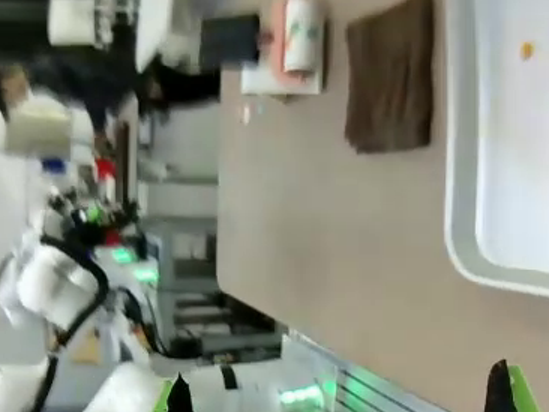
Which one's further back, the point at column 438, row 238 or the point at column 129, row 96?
the point at column 129, row 96
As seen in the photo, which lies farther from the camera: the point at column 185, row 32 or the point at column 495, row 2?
the point at column 185, row 32
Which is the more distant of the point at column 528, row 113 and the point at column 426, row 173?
the point at column 426, row 173
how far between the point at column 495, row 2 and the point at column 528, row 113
4.4 in
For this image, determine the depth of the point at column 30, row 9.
225.6 in
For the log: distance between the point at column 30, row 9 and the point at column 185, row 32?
193.7 in
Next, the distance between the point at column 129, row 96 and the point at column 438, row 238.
83.2 in
